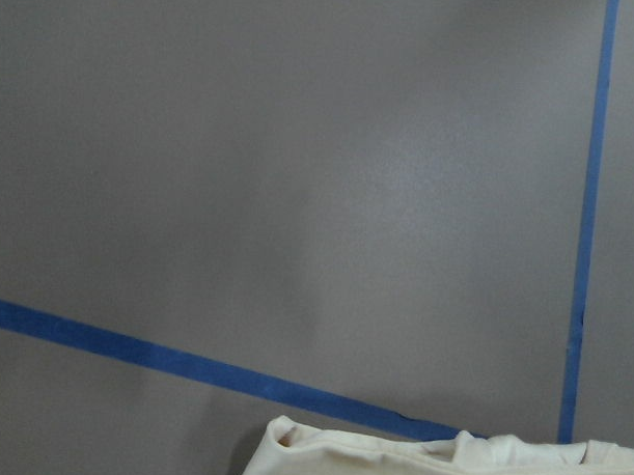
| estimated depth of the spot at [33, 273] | 19.3 cm |
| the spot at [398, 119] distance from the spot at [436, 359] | 12.8 cm |
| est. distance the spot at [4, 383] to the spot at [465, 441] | 19.6 cm |
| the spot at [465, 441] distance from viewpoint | 22.2 cm |
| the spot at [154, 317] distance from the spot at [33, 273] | 5.0 cm |
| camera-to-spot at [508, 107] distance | 29.1 cm |
